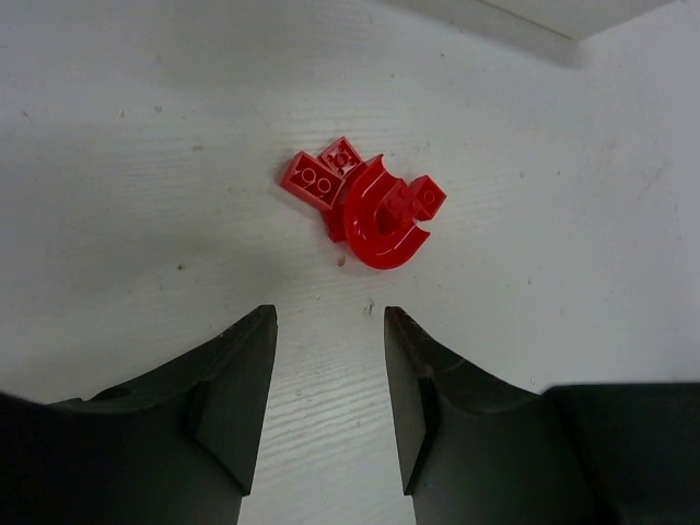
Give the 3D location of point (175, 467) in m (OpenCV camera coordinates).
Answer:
(-0.026, 0.030, 0.063)

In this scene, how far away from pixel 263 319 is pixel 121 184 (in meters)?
0.082

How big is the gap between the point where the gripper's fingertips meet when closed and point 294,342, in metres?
0.047

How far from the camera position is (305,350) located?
7.54 inches

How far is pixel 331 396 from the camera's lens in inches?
7.74

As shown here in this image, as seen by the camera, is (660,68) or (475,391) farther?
(660,68)

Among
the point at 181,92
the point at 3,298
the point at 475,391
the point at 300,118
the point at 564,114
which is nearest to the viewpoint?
the point at 475,391

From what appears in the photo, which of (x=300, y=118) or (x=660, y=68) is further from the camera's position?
(x=660, y=68)

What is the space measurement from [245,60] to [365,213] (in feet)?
0.273

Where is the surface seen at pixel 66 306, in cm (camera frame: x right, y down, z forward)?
(-10.2, 1.4, 15.1)

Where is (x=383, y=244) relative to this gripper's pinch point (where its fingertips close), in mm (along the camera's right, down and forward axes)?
(20, -27, 48)

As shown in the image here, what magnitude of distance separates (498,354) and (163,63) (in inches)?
8.55

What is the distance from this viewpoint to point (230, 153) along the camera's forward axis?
178mm

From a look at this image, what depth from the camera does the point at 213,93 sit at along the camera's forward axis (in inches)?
6.92

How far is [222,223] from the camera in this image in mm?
176

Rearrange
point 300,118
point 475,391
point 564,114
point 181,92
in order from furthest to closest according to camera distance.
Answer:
point 564,114, point 300,118, point 181,92, point 475,391

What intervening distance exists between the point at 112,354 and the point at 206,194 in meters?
0.071

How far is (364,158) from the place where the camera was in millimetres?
206

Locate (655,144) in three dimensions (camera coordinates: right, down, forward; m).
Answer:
(0.226, -0.092, 0.316)

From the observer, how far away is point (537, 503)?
0.043m

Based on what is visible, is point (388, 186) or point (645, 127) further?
point (645, 127)

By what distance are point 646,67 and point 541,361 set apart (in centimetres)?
23.6

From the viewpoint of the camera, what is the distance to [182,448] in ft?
0.217

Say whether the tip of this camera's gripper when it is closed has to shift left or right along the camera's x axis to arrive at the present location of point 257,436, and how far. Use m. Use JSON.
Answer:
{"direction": "left", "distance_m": 0.022}

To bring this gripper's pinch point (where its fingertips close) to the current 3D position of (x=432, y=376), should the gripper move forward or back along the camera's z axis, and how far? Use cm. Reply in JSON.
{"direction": "back", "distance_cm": 6.4}

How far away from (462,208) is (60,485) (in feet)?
0.711

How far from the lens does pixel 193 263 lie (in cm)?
17.1
